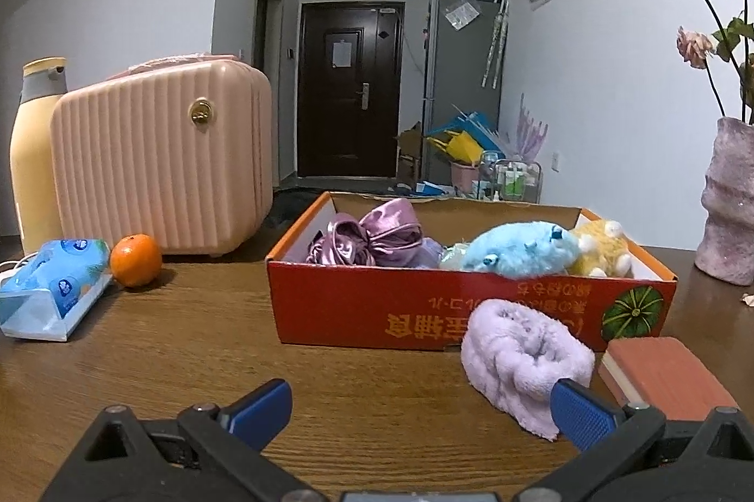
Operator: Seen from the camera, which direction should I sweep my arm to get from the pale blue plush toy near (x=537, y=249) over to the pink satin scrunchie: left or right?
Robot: Left.
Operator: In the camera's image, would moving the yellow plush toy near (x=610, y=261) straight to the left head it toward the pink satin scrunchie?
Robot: Yes.
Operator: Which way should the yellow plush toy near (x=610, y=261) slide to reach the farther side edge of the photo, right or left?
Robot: Left.
